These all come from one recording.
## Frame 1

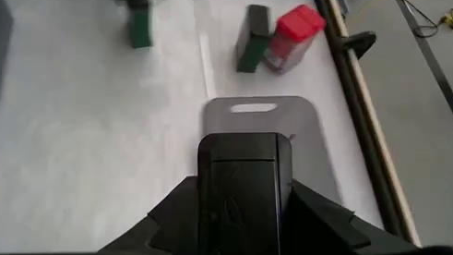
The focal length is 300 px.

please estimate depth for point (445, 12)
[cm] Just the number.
228.2
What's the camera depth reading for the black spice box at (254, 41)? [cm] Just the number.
41.2
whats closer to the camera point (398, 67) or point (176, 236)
point (176, 236)
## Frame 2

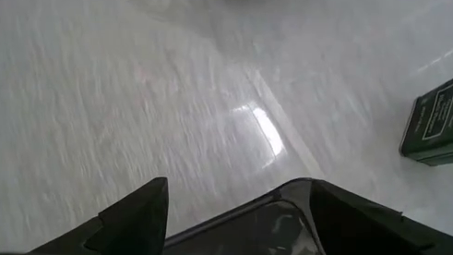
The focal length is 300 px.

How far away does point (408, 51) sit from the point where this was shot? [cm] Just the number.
28.4
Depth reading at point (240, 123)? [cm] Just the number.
27.3
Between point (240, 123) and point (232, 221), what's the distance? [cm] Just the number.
8.7
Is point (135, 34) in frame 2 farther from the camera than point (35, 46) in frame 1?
Nope.
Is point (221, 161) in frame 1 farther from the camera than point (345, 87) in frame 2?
Nope.
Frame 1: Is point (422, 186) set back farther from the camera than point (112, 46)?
Yep.
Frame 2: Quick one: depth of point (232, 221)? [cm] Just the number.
24.9
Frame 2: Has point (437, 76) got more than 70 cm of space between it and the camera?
Nope.
